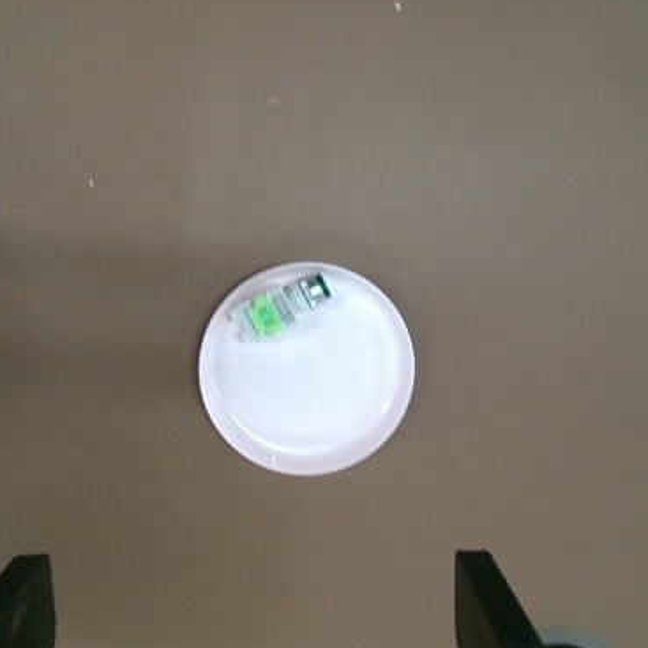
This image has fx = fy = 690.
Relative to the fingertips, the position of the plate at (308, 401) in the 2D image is higher.
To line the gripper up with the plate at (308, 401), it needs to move 0.9in to the right.
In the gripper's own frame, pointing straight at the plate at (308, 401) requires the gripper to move down.
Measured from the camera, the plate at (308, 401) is 23.8in away.
